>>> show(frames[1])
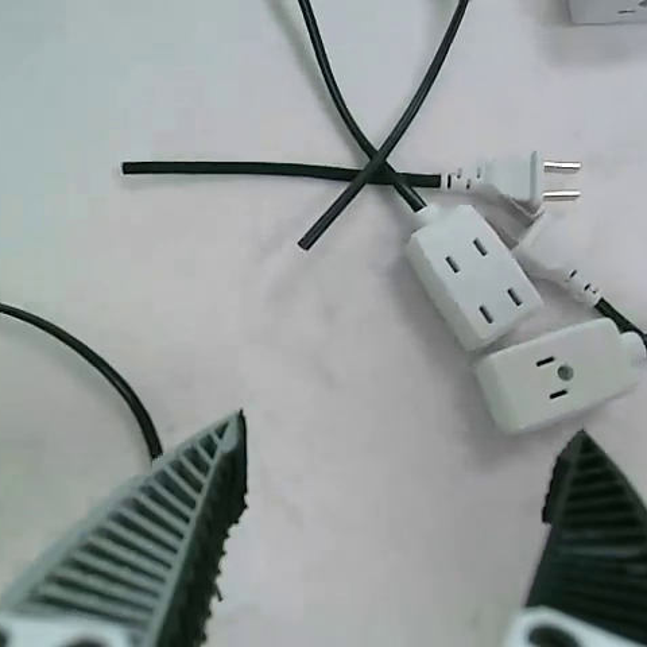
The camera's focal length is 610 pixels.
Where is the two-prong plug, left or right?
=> Right
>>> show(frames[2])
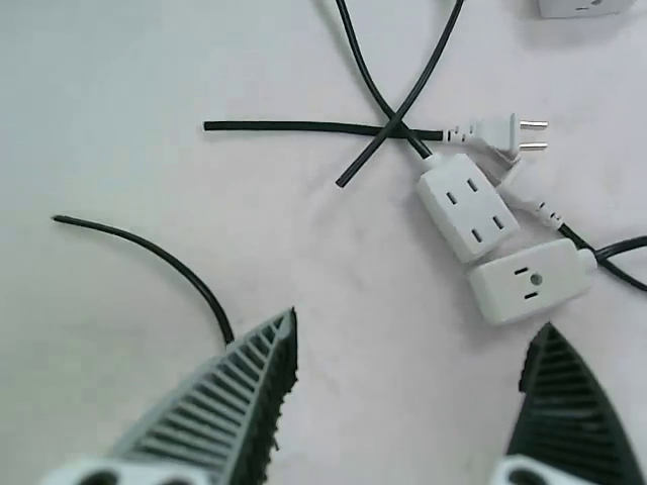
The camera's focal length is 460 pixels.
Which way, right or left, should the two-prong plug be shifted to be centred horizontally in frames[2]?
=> Left
